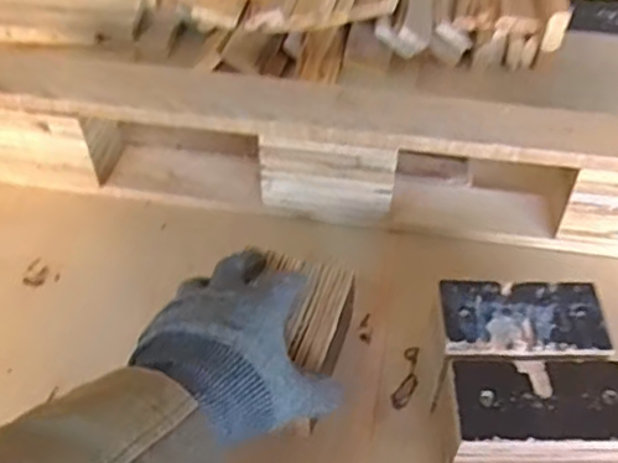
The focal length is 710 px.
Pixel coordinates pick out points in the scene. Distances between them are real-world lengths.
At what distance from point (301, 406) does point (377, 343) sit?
15.9 centimetres

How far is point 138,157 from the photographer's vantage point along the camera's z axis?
2.316 ft

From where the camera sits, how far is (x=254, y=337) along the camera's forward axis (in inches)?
17.07

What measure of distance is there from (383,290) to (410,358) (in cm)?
6.8

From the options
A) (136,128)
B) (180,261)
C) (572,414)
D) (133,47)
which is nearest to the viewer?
(572,414)

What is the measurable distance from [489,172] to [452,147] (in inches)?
5.02

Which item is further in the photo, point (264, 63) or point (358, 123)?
point (264, 63)

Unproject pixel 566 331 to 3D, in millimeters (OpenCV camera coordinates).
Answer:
(181, 70, 490)

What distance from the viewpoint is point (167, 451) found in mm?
353

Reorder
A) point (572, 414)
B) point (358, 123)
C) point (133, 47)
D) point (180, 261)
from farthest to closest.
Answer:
point (133, 47), point (180, 261), point (358, 123), point (572, 414)

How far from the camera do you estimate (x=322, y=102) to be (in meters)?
0.593

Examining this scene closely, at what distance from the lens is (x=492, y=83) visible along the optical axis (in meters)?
0.818

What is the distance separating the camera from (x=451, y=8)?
811 mm

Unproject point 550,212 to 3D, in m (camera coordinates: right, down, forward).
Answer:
(0.227, -0.018, 0.655)

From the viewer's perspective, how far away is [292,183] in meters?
0.631

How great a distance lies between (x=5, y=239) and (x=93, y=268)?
84 millimetres

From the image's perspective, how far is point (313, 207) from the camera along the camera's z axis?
650mm

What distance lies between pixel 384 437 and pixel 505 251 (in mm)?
212

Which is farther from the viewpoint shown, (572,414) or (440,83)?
(440,83)

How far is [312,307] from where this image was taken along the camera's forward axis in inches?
21.12

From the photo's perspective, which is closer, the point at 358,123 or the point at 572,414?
the point at 572,414

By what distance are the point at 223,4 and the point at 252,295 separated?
1.383ft

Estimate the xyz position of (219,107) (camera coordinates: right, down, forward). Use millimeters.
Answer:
(-75, -105, 601)
